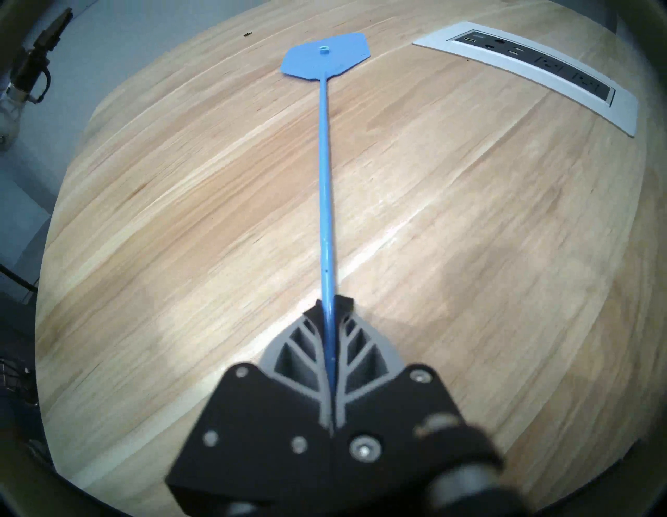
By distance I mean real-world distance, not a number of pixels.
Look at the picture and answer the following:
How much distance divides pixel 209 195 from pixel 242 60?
29.6cm

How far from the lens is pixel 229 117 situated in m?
0.247

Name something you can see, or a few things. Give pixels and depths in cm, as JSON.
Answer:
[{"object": "bug", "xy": [247, 35], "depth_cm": 43.3}, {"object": "blue fly swatter", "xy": [326, 179], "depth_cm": 16.2}, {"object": "silver power-outlet panel", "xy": [534, 69], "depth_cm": 19.2}]

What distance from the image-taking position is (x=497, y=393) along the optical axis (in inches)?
3.47

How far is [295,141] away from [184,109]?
209 mm

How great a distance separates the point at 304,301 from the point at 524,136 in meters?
0.179

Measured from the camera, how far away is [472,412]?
0.286 feet

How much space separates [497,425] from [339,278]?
0.302 ft

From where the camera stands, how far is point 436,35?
10.18 inches

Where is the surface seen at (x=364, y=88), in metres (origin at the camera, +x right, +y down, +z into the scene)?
(0.032, -0.149, 0.218)

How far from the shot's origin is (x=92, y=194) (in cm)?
24.9

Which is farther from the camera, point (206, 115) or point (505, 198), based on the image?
point (206, 115)

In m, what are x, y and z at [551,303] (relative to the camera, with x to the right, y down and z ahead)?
(0.099, 0.023, 0.099)

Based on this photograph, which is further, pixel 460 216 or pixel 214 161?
pixel 214 161

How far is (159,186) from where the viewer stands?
0.699 ft

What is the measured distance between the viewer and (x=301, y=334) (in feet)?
0.322

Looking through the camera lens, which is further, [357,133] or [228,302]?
[357,133]

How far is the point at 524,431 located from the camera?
3.08 inches
